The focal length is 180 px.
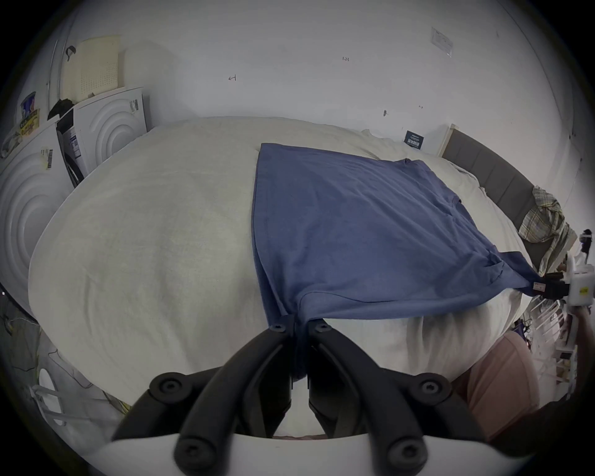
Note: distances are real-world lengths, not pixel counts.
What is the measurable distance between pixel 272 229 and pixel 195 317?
5.82 inches

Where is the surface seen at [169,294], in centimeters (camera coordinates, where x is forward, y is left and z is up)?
(16.2, 14.8, -6.4)

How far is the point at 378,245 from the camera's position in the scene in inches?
9.63

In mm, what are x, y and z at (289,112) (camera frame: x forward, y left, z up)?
(906, 49, 772)

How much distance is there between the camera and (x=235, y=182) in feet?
1.03

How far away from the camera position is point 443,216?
0.33 metres

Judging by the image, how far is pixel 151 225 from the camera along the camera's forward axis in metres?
0.22

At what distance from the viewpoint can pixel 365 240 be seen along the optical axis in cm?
24.6

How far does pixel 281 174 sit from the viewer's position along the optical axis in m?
0.35

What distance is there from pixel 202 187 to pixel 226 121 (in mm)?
642

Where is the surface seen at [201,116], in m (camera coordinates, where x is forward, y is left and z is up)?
(0.854, 0.625, 0.795)

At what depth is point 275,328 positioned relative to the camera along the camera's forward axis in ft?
0.29

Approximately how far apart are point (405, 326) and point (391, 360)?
1.97 inches

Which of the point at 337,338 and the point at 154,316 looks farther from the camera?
the point at 154,316

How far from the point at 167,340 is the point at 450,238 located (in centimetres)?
48.3

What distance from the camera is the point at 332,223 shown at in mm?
261

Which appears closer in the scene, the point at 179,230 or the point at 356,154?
the point at 179,230

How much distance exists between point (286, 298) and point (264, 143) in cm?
45.2

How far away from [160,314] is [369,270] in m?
0.25

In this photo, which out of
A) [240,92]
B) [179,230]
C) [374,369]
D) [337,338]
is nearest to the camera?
[374,369]

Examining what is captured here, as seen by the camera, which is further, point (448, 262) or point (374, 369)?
point (448, 262)

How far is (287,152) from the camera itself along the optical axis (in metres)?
0.43

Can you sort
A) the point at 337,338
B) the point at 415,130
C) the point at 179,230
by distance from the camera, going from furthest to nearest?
the point at 415,130
the point at 179,230
the point at 337,338
